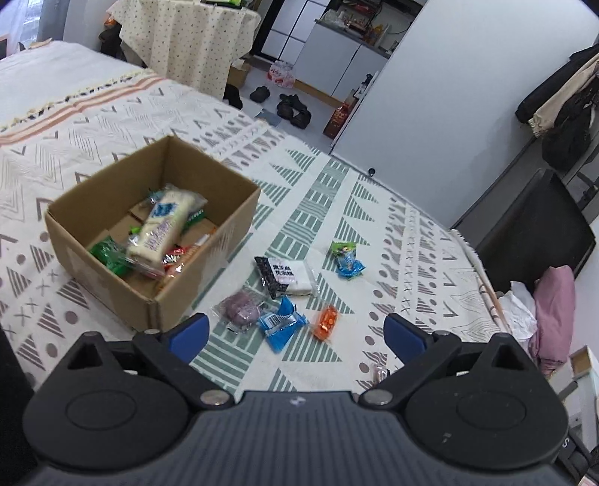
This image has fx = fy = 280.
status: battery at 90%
**Depth-wise, the surface at (235, 147) or the blue packet located at (282, 322): which comes first? Format: JSON**
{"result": "blue packet located at (282, 322)"}

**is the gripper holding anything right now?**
No, nothing

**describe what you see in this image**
A black gripper with blue pads is over a bed or table covered with a patterned cloth, with small snack-like packets and an open cardboard box on it, and a room in the background.

**Quick one: depth of the patterned cloth located at (393, 232) in mm? Format: JSON**
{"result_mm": 565}

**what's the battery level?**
The battery is at 90%.

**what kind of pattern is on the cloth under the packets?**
It has geometric shapes such as striped triangles and dots on a pale background.

**Of the purple packet located at (242, 308) and the surface at (234, 54), which is a longer way from the camera? Format: JSON**
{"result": "surface at (234, 54)"}

**Which object has the greater depth, the orange packet located at (327, 322) or the cardboard box located at (225, 234)? Format: JSON**
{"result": "orange packet"}

